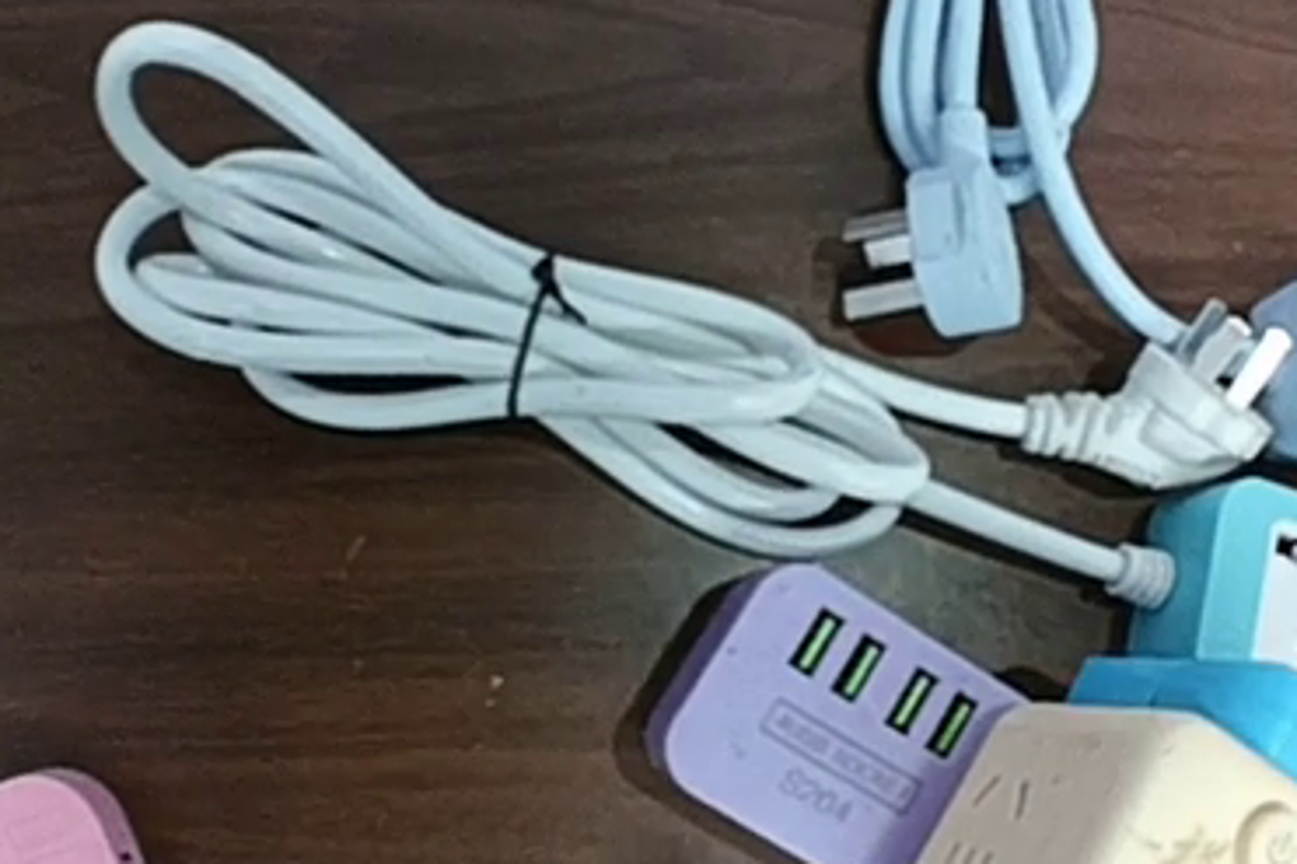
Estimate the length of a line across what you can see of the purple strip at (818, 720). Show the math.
Actual span ≈ 4.9 cm
Edge pixels: (749, 832), (888, 609)
Span in pixels = sqrt((888 - 749)^2 + (832 - 609)^2) = 263 px
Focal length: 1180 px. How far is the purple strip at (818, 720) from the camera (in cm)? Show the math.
Distance = focal length * actual span / span in pixels = 1180 * 4.9 / 263 = 22.0 cm
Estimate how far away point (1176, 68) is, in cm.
30.2
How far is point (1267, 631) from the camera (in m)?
0.238
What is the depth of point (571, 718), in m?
0.231
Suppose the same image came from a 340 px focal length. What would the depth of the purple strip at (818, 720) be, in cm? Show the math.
Distance = focal length * actual span / span in pixels = 340 * 4.9 / 263 = 6.3 cm
